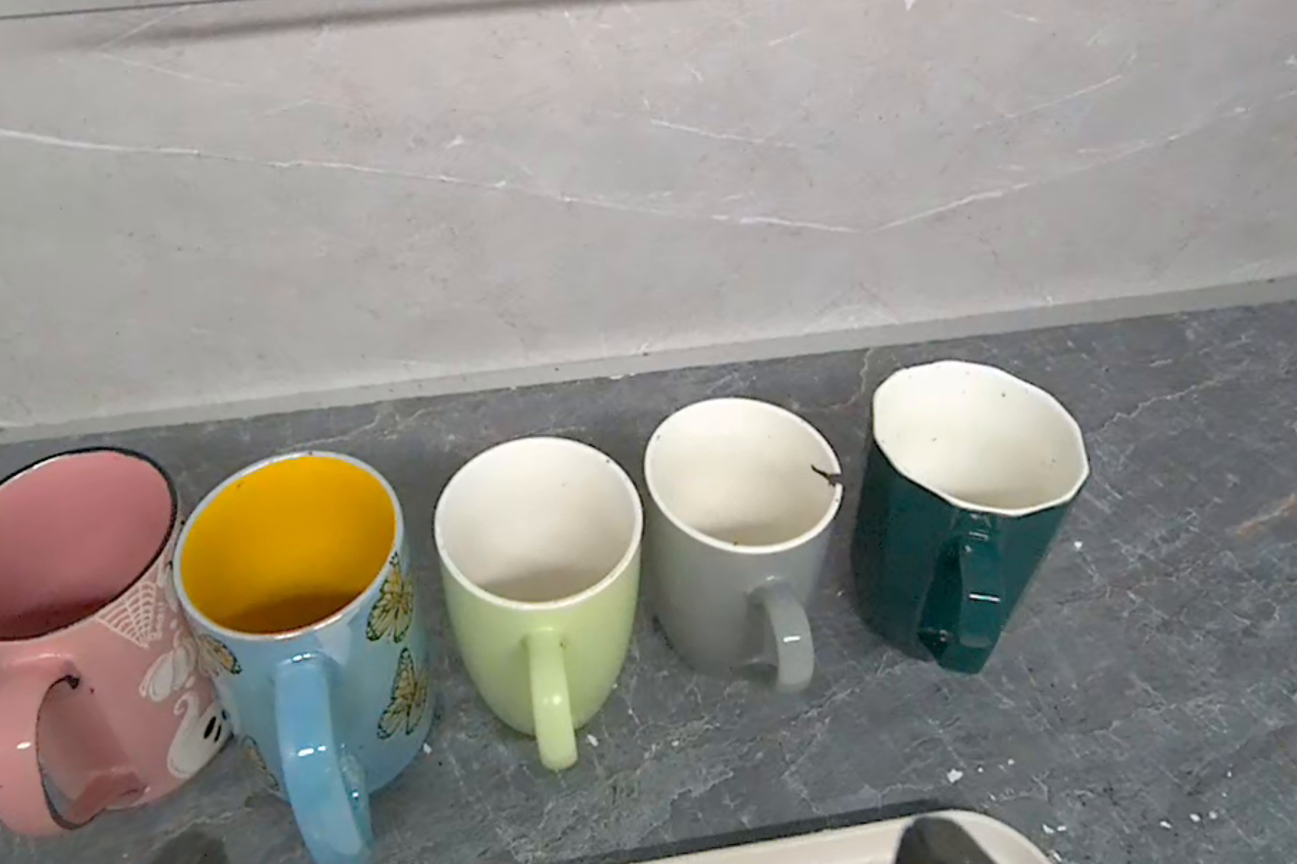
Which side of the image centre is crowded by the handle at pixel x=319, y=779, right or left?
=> left
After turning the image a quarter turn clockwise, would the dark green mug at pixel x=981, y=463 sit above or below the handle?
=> below
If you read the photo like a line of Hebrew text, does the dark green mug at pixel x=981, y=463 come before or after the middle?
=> before
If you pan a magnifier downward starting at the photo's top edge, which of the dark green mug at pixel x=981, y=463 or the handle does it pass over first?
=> the dark green mug
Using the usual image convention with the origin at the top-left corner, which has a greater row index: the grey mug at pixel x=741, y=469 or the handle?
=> the handle
